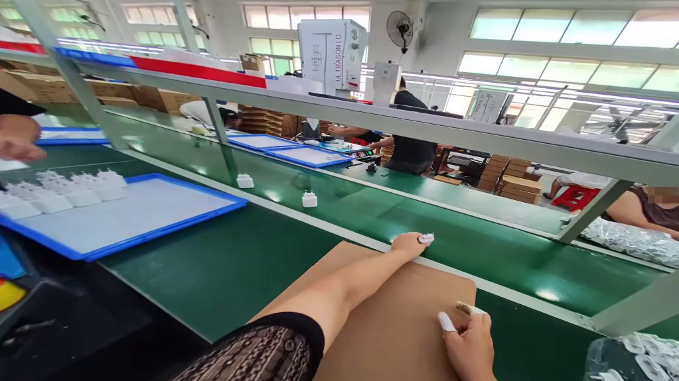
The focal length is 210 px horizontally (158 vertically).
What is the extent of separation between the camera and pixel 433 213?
0.78m

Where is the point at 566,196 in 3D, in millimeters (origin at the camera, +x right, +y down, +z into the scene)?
(3378, 80, 2313)

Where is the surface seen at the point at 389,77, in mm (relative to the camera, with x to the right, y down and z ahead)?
(137, -398, 578)

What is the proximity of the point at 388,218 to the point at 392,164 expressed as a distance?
2.451ft

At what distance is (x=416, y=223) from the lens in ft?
2.33

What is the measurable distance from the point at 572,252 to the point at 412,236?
0.68 m

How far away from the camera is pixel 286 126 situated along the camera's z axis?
517.7 centimetres

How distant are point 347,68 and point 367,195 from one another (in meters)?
1.10

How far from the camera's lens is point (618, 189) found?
435 millimetres

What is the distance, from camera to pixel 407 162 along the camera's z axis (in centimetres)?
131.2

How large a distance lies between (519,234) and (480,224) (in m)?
0.15

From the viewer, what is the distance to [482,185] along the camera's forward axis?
2.76 metres

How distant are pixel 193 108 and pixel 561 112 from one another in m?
5.69

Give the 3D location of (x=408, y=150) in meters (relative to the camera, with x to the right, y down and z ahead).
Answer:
(0.432, -0.344, 1.294)

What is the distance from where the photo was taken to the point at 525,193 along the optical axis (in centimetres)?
222.4

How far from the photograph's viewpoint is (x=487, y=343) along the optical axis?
24.4 cm

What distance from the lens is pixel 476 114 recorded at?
2493 mm
